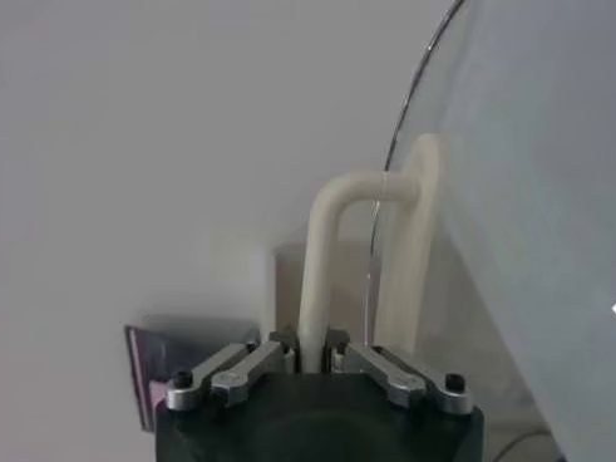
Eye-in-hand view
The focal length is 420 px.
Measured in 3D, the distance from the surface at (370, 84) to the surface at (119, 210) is 15.8 inches.
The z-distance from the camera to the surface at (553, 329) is 13.0 inches.
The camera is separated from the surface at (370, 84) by 20.2 inches.
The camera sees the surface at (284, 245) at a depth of 26.1 inches.
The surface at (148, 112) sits 20.6 inches from the camera.
